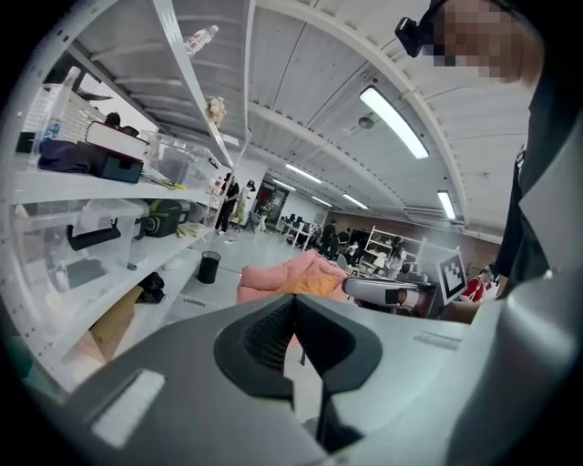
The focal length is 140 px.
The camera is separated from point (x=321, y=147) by 2.58 meters.
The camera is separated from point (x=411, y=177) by 2.36 meters.
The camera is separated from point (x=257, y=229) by 4.99 meters.
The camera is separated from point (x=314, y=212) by 5.33 meters.
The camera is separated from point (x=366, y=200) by 4.67 meters.
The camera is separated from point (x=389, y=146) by 1.92 meters.
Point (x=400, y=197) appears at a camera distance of 3.48 meters.
